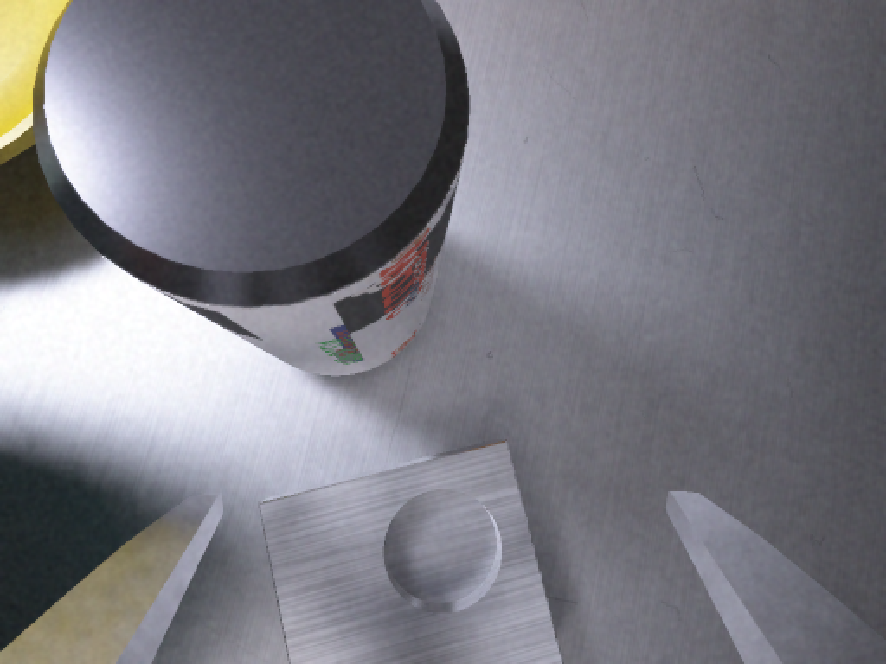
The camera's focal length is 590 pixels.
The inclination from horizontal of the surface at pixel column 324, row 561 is 0 degrees.
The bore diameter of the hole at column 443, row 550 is 4 centimetres.
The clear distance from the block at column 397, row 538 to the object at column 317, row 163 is 3 centimetres.
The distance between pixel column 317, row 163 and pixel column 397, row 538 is 13 centimetres.
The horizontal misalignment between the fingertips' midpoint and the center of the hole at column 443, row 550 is 2 centimetres.
